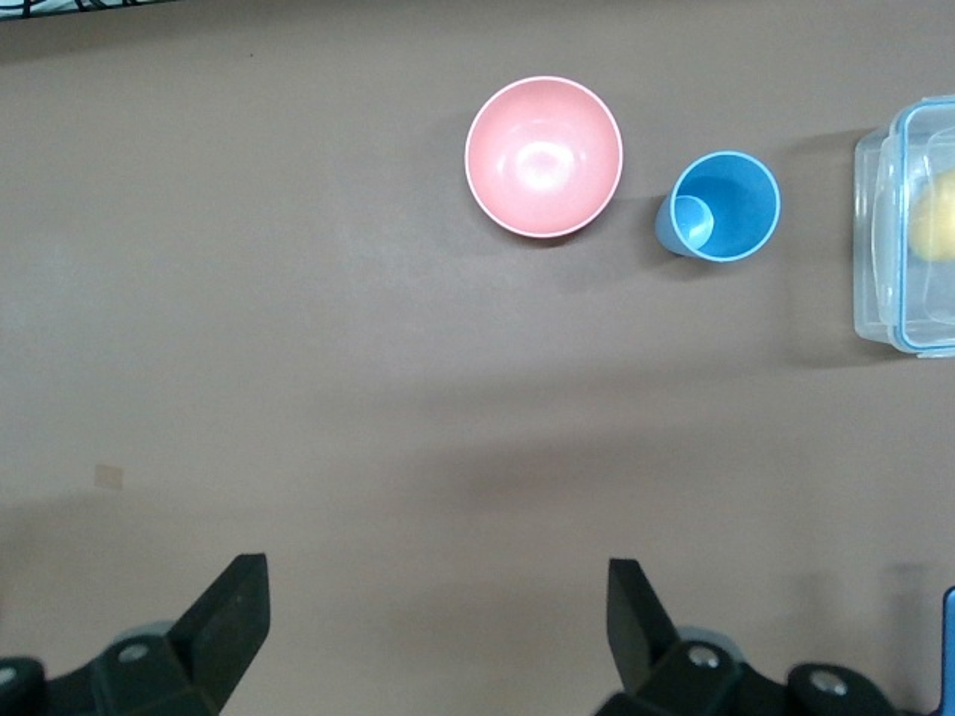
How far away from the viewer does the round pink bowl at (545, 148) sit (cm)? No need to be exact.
53 cm.
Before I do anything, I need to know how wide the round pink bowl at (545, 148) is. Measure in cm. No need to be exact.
13 cm.
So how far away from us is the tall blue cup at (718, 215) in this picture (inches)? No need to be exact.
21 in.
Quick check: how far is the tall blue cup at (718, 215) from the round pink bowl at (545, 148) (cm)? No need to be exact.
17 cm.
